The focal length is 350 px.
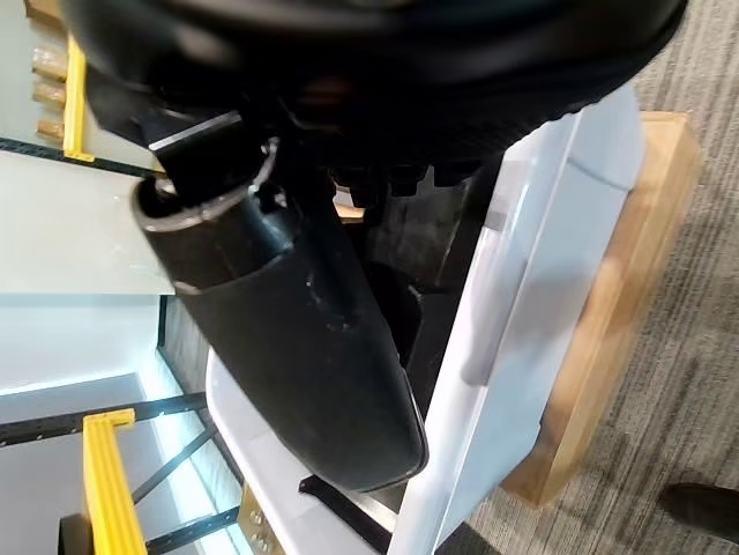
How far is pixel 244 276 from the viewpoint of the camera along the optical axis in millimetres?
65

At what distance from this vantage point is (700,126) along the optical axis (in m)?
0.473

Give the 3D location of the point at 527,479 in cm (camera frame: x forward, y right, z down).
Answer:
(47.7, 21.9, 26.1)

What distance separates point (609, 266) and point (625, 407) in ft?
0.875

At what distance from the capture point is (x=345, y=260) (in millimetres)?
74

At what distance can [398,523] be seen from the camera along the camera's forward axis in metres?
0.274

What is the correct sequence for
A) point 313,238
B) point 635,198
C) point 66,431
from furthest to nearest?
point 66,431
point 635,198
point 313,238

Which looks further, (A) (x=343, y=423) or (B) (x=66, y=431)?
(B) (x=66, y=431)

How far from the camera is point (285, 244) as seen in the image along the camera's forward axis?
0.210 ft

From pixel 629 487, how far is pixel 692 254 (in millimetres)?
358

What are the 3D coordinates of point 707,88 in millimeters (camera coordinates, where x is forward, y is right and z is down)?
(465, 461, -268)

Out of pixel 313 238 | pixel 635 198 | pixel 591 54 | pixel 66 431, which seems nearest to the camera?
pixel 591 54

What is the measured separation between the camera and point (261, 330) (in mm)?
71

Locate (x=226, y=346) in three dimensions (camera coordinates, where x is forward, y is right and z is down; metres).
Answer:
(0.073, -0.029, 0.012)

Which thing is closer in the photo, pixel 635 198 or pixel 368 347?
pixel 368 347

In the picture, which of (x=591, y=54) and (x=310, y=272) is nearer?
(x=591, y=54)

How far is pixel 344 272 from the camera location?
0.074 metres

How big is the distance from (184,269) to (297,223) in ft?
0.072

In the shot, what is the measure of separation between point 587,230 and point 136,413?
3.117ft

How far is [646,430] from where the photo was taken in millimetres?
520

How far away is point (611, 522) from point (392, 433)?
689 millimetres

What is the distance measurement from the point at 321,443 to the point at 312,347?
0.028 meters

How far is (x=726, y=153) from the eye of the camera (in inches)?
17.81
